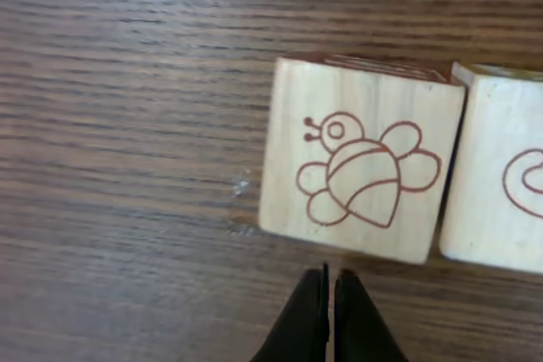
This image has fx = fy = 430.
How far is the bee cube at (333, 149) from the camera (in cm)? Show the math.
Real size ≈ 3.0 cm
Edge pixels: (267, 137), (447, 171)
Size in the image = √((447 - 267)² + (171 - 137)²) = 183 px
Distance from the camera = focal length · real size / size in the image = 430 · 3.0 / 183 = 7.0 cm
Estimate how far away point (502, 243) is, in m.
0.068
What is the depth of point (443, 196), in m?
0.071
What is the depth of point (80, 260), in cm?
12.0
